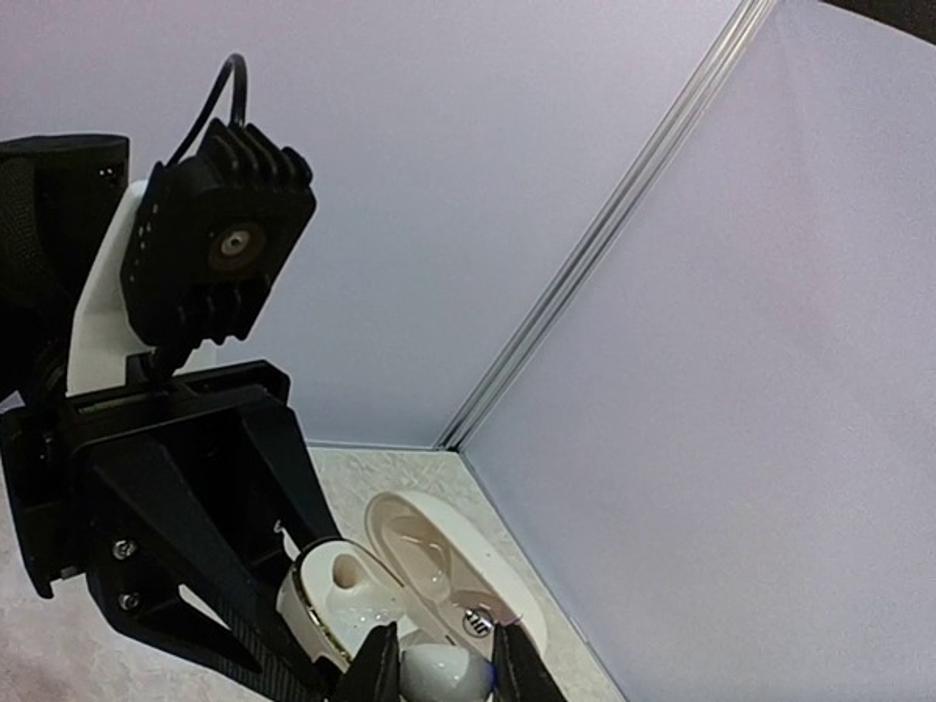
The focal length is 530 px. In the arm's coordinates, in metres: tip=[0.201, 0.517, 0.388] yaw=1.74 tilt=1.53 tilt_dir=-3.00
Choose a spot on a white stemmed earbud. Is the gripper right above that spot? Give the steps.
White stemmed earbud: at (444, 680)
Where the gripper would land: (444, 648)
Error right in the picture ~ 0.001 m
Error up in the picture ~ -0.006 m
Picture right, in the arm's axes = (cos(yaw), sin(yaw)) = (cos(1.74), sin(1.74)) = (-0.168, 0.986)
Picture up, in the arm's axes = (-sin(yaw), cos(yaw)) = (-0.986, -0.168)
Move = error right * picture right + error up * picture up = 0.001 * (-0.168, 0.986) + (-0.006) * (-0.986, -0.168) = (0.006, 0.002) m
Target = tip + move = (0.201, 0.517) + (0.006, 0.002) = (0.207, 0.519) m
Distance to move = sqrt(0.006**2 + 0.002**2) = 0.006 m
Lined up (within 0.02 m)? 0.006 < 0.02, so yes
